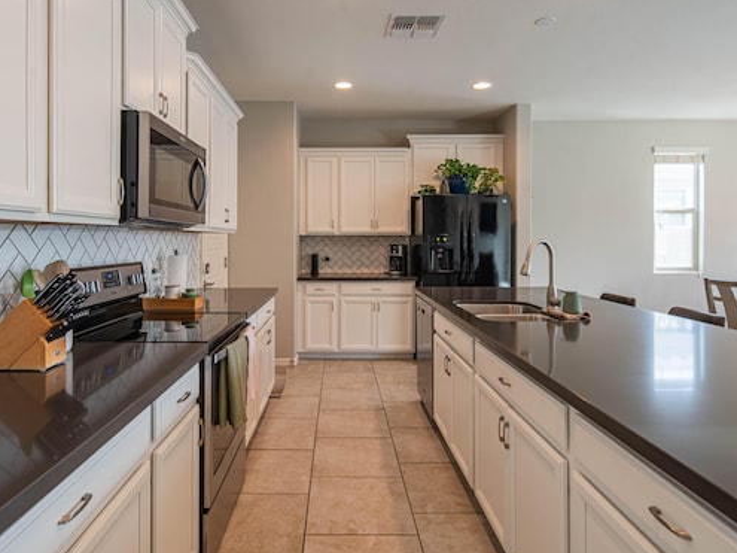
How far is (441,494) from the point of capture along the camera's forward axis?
7.77ft

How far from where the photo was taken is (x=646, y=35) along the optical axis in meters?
3.42

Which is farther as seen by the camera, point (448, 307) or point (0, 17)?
point (448, 307)

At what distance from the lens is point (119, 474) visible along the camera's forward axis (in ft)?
3.42

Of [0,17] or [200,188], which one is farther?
[200,188]

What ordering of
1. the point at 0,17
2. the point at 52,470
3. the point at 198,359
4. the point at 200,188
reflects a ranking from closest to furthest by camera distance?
the point at 52,470 < the point at 0,17 < the point at 198,359 < the point at 200,188

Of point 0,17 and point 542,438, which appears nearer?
point 0,17

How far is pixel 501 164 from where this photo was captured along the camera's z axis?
5258 millimetres

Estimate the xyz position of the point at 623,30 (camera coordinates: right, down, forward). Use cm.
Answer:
(174, -170, 333)

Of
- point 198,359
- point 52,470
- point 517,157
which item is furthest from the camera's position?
point 517,157

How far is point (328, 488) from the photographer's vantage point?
2390mm

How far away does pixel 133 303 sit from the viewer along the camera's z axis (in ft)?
7.30

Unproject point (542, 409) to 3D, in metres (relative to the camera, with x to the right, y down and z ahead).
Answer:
(0.49, 0.37, 1.38)

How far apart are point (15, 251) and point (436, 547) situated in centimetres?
194

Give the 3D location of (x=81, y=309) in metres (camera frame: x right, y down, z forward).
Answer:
(-1.11, 0.13, 1.73)

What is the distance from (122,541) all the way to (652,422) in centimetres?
116

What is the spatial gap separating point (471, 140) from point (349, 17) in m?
2.58

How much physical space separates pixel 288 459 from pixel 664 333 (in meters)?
1.97

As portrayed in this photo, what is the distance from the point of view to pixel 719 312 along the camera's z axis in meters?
5.94

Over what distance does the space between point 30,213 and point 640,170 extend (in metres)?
6.37

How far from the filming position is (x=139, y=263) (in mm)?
2340

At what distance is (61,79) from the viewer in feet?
4.15

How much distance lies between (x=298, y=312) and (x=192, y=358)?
137 inches
